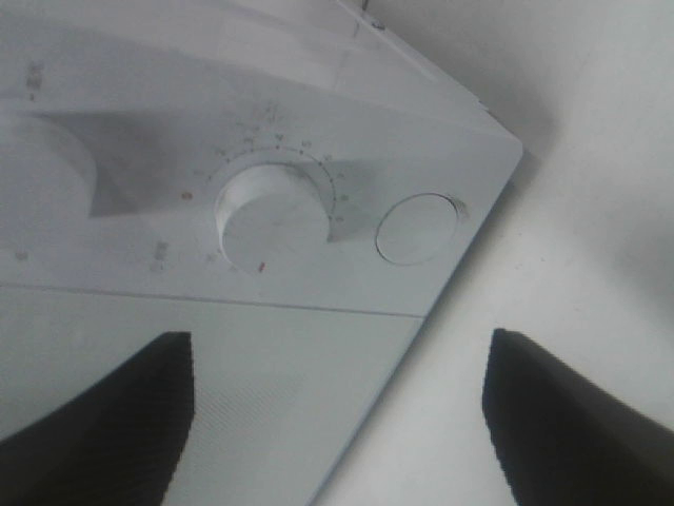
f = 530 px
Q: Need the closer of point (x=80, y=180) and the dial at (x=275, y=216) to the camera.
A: point (x=80, y=180)
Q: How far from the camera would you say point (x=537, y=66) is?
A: 22.8 centimetres
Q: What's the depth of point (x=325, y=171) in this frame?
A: 18.2 centimetres
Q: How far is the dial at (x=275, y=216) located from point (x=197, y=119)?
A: 3.7 centimetres
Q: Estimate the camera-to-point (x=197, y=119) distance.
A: 15.9 centimetres
